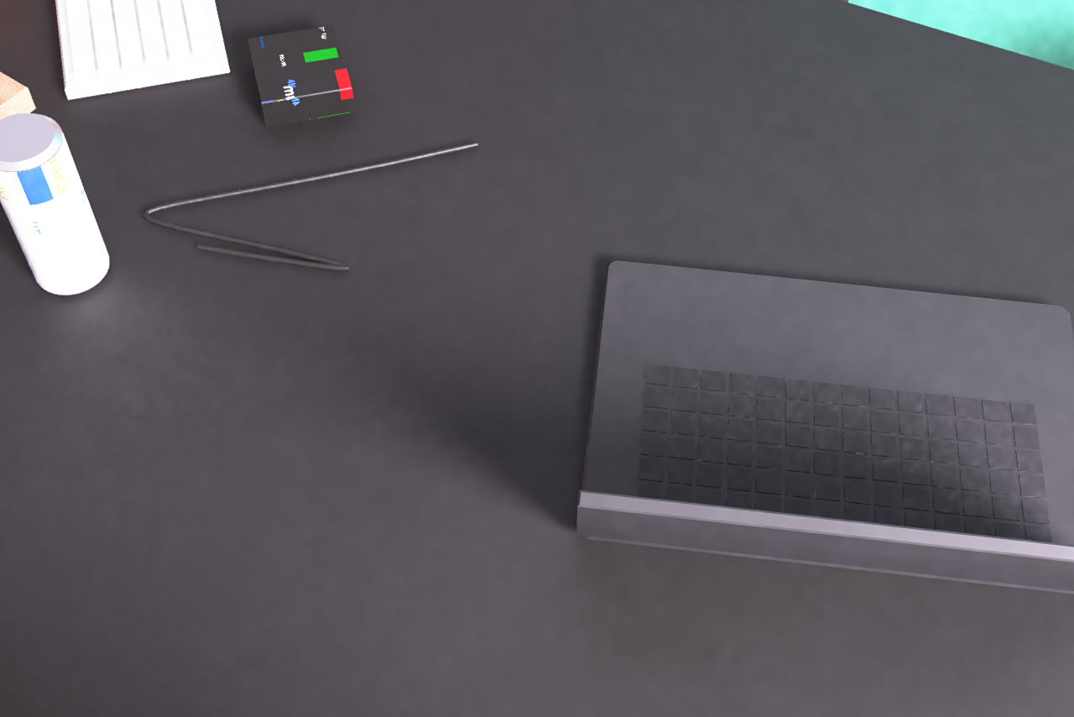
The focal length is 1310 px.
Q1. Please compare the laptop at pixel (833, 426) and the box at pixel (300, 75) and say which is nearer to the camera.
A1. I'd say the laptop.

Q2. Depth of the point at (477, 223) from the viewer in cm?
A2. Estimated at 99.0 centimetres.

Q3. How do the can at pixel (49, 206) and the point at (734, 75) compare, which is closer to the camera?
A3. The can at pixel (49, 206).

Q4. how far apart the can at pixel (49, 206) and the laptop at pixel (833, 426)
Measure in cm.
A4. roughly 54.1 centimetres

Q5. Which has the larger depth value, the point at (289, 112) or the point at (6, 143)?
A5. The point at (289, 112) is deeper.

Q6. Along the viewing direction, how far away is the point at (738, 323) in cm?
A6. Roughly 92.4 centimetres.

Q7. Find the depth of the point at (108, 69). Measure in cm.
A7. Maybe 105.6 centimetres.

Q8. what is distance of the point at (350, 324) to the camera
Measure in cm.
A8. Roughly 93.1 centimetres from the viewpoint.

